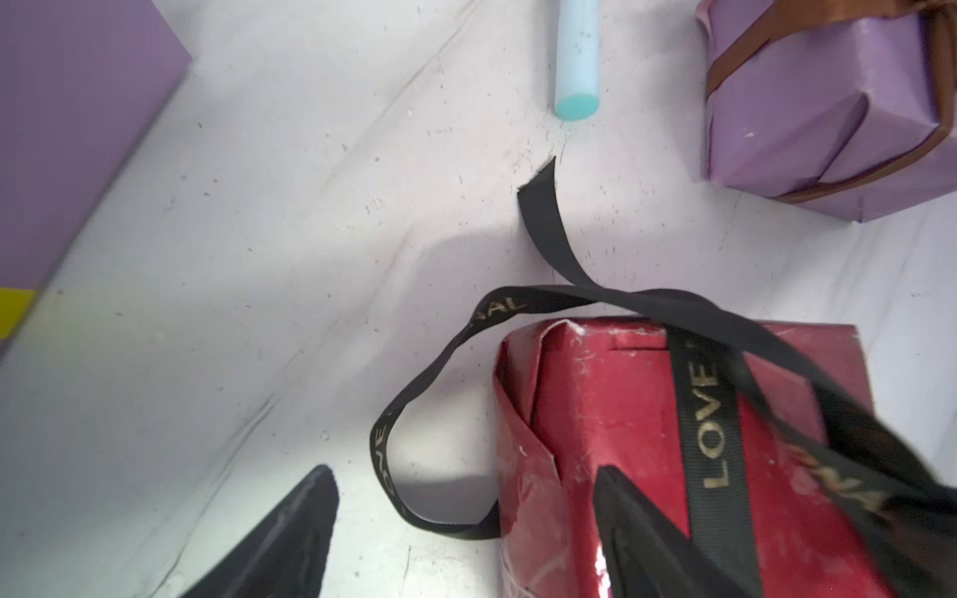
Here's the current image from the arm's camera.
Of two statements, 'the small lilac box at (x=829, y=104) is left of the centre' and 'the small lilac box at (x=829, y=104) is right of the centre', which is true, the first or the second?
The second

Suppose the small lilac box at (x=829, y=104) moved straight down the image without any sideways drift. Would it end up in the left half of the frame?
No

